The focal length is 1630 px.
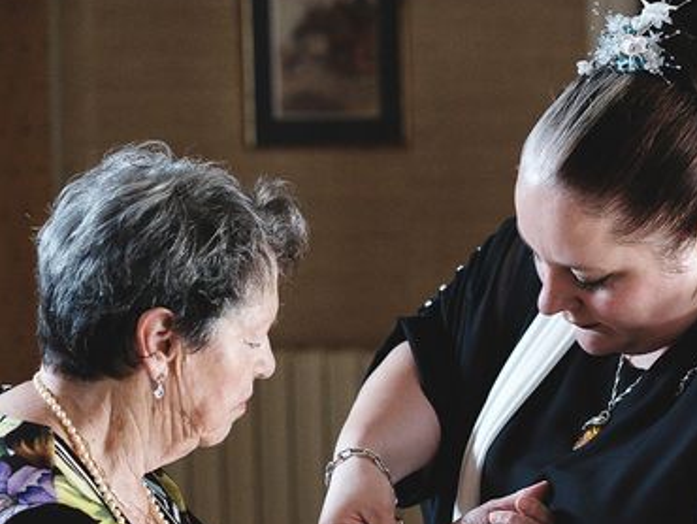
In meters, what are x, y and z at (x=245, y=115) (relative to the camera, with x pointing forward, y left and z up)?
(4.15, 0.26, 0.37)

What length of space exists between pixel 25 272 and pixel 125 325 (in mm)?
2508

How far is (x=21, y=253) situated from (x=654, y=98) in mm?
2565

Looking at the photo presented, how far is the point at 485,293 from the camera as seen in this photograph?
2.25 metres

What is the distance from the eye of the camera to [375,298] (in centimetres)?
416

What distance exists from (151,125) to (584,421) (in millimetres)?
2375

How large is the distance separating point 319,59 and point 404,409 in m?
2.01

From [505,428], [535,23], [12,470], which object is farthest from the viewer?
[535,23]

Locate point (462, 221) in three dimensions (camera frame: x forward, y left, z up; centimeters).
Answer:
(410, -29, 10)

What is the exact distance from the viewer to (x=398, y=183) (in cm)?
412

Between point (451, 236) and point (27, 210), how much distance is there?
41.2 inches

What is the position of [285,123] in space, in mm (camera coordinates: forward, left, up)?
(4138, 158, 348)

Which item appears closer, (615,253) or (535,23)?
(615,253)

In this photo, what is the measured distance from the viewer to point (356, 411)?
7.46ft

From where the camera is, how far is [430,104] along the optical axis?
409 centimetres

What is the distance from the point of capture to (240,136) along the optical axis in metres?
4.17

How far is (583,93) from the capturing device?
1.77 metres

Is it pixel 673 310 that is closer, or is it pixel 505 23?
pixel 673 310

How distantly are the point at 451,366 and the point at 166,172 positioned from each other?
0.74m

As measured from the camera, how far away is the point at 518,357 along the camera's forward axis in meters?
2.12

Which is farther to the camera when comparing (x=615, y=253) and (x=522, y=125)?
(x=522, y=125)

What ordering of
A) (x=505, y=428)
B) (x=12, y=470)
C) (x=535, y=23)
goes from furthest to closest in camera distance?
(x=535, y=23), (x=505, y=428), (x=12, y=470)

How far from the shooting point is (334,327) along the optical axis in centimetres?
418
